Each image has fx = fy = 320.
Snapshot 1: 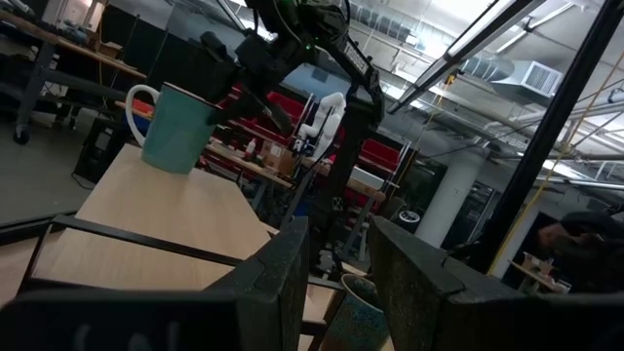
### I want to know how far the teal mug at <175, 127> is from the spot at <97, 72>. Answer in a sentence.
The segment joining the teal mug at <175, 127> and the spot at <97, 72> has a length of 395 cm.

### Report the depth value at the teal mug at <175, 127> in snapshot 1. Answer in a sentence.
Looking through the camera, the teal mug at <175, 127> in snapshot 1 is about 46 cm away.

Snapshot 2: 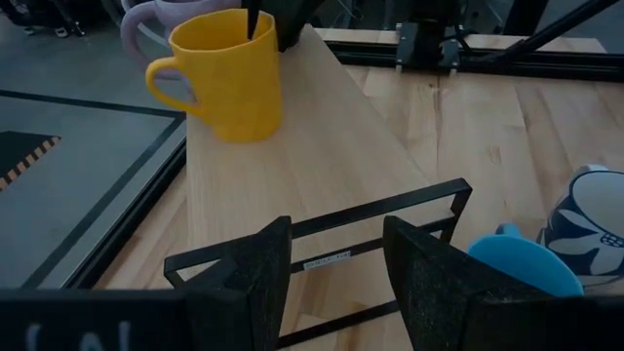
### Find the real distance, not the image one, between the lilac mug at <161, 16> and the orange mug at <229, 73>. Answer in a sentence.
distance from the lilac mug at <161, 16> to the orange mug at <229, 73> is roughly 12 cm

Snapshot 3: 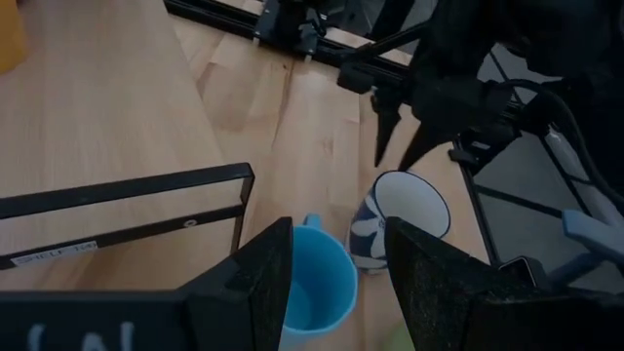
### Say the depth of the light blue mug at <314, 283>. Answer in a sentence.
As far as I can tell, the light blue mug at <314, 283> is 31 cm from the camera.

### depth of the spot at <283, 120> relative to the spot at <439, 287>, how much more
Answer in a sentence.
Depth-wise, the spot at <283, 120> exceeds the spot at <439, 287> by 43 cm.

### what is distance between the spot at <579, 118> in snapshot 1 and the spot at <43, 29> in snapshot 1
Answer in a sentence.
As the crow flies, the spot at <579, 118> in snapshot 1 to the spot at <43, 29> in snapshot 1 is 548 cm.

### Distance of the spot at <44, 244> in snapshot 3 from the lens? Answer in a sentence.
The range from the camera to the spot at <44, 244> in snapshot 3 is 16 cm.

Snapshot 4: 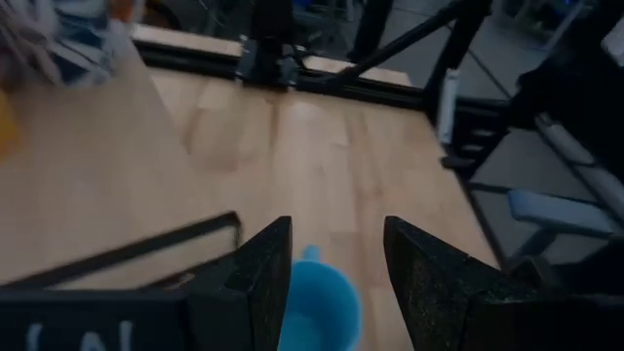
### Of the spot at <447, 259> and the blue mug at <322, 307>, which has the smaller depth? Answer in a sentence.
Between the spot at <447, 259> and the blue mug at <322, 307>, the lens is nearest to the spot at <447, 259>.

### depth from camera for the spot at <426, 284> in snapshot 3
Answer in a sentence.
As far as I can tell, the spot at <426, 284> in snapshot 3 is 7 cm from the camera.

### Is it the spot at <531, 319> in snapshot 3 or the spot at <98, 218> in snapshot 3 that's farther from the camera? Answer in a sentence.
Checking the spot at <531, 319> in snapshot 3 against the spot at <98, 218> in snapshot 3, the farther from the camera turns out to be the spot at <98, 218> in snapshot 3.

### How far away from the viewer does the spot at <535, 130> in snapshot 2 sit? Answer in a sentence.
The camera is separated from the spot at <535, 130> in snapshot 2 by 51 cm.

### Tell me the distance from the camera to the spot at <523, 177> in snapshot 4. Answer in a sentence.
As far as I can tell, the spot at <523, 177> in snapshot 4 is 217 cm from the camera.

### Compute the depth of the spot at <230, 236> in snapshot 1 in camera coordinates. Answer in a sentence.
The distance from the camera to the spot at <230, 236> in snapshot 1 comes out to 33 cm.

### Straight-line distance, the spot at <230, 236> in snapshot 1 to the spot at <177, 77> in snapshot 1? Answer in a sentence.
The distance of the spot at <230, 236> in snapshot 1 from the spot at <177, 77> in snapshot 1 is about 416 cm.

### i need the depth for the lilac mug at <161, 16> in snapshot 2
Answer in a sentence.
The distance from the camera to the lilac mug at <161, 16> in snapshot 2 is 30 cm.

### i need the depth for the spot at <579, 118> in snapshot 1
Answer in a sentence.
The scene depth at the spot at <579, 118> in snapshot 1 is 331 cm.

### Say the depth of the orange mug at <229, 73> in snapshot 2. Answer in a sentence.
As far as I can tell, the orange mug at <229, 73> in snapshot 2 is 24 cm from the camera.

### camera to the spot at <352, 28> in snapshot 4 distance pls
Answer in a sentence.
The picture puts the spot at <352, 28> in snapshot 4 at a depth of 303 cm.

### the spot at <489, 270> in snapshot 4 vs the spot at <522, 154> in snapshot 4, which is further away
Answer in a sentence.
Measured from the camera, the farther of the spot at <489, 270> in snapshot 4 and the spot at <522, 154> in snapshot 4 is the spot at <522, 154> in snapshot 4.

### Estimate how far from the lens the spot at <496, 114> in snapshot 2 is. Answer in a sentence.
The distance from the camera to the spot at <496, 114> in snapshot 2 comes out to 54 cm.

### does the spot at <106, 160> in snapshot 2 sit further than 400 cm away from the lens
nope

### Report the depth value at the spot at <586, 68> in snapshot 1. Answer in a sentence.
The spot at <586, 68> in snapshot 1 has a depth from the camera of 65 cm.

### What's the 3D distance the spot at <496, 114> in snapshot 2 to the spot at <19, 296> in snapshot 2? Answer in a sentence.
The distance separating the spot at <496, 114> in snapshot 2 and the spot at <19, 296> in snapshot 2 is roughly 63 cm.

